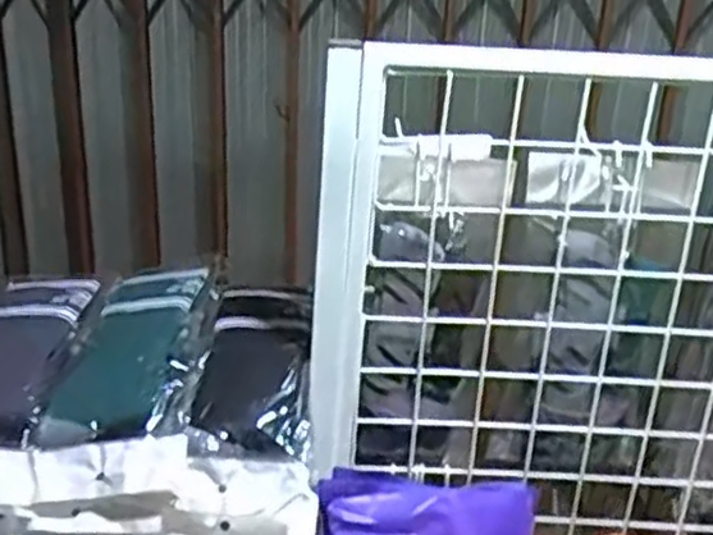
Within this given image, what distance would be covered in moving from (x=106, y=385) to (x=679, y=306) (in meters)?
0.497

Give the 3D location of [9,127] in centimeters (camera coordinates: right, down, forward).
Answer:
(-69.1, -27.9, 166.8)

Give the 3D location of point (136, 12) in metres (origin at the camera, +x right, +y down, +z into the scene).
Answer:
(-0.420, -0.488, 1.612)

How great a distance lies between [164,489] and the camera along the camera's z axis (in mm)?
640

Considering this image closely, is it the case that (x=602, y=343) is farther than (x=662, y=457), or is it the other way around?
(x=662, y=457)

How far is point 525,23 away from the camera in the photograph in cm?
167.0

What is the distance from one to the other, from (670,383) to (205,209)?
1300mm

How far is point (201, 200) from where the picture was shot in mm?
1863

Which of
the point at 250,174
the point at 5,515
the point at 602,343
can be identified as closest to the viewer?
the point at 5,515

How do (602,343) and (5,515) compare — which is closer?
(5,515)

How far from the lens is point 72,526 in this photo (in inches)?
25.55

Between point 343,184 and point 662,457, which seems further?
point 662,457

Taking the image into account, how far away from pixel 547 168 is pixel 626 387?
8.43 inches

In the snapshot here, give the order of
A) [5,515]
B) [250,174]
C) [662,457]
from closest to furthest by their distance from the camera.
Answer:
[5,515] → [662,457] → [250,174]

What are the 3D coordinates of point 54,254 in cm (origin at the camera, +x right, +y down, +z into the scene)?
(-69.1, -3.1, 192.1)

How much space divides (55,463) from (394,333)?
0.962 ft

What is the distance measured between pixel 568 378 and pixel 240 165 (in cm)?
119.2

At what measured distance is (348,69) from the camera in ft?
2.066

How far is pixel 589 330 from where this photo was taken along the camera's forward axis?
728mm

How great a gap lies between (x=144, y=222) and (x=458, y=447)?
3.970 ft

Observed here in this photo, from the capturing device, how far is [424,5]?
5.414 ft

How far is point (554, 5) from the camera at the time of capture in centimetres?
166.5

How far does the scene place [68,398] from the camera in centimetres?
73.1
